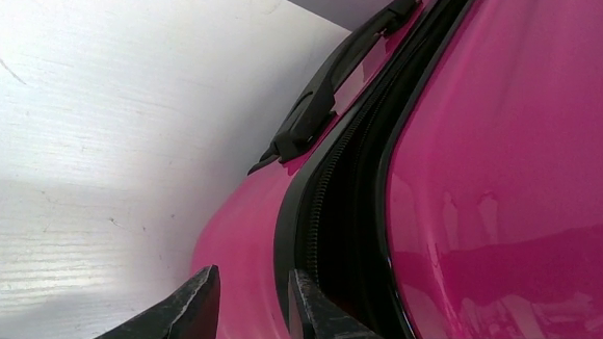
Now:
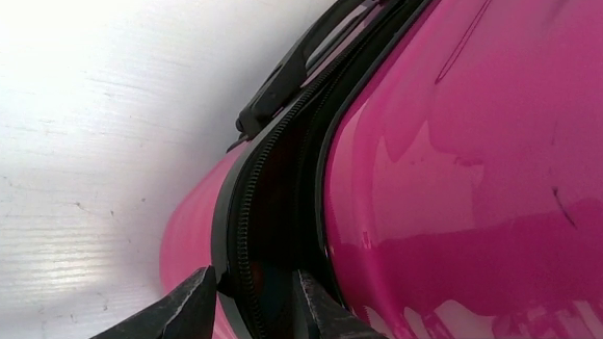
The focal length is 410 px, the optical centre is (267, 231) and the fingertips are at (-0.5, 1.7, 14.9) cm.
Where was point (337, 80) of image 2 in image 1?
[379, 107]
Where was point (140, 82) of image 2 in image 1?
[169, 102]
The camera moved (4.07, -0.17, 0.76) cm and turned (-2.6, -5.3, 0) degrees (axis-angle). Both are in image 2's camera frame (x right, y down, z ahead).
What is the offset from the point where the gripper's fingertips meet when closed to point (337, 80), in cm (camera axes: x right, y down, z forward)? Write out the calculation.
Match in image 1: (379, 107)
Lens distortion: small
With the camera's turn undone = (379, 107) rotated by (2.6, 5.3, 0) degrees = (423, 82)
Disparity in x = 423 - 337 = 86 px
Pixels from centre = 423 - 267 = 156 px
Depth = (focal length * move right - pixels from centre * move ahead) / disparity = (410 * 4.07 - 156 * 0.76) / 86 = (1668.7 - 118.56) / 86 = 1550.14 / 86 = 18.0 cm
Right of the camera = (x - centre x) * depth / focal length = (337 - 267) * 18.0 / 410 = 3.1 cm
Down from the camera = (y - centre y) * depth / focal length = (80 - 231) * 18.0 / 410 = -6.6 cm
From the fingertips = (right, down, depth) - fingertips = (3.1, -6.6, 18.0) - (-0.5, 1.7, 14.9) = (3.6, -8.3, 3.1) cm
If I closed now, would that point be between the fingertips? no
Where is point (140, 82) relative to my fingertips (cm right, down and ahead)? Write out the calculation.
Match in image 1: (169, 102)
Lens distortion: small
With the camera's turn undone = (169, 102) rotated by (2.6, 5.3, 0) degrees = (207, 84)
Disparity in x = 207 - 140 = 67 px
Pixels from centre = 207 - 267 = -60 px
Depth = (focal length * move right - pixels from centre * move ahead) / disparity = (410 * 4.07 - (-60) * 0.76) / 67 = (1668.7 - (-45.6)) / 67 = 1714.3 / 67 = 25.6 cm
Right of the camera = (x - centre x) * depth / focal length = (140 - 267) * 25.6 / 410 = -7.9 cm
Down from the camera = (y - centre y) * depth / focal length = (82 - 231) * 25.6 / 410 = -9.3 cm
From the fingertips = (right, down, depth) - fingertips = (-7.9, -9.3, 25.6) - (-0.5, 1.7, 14.9) = (-7.4, -11.0, 10.7) cm
If I closed now, would that point be between the fingertips? no
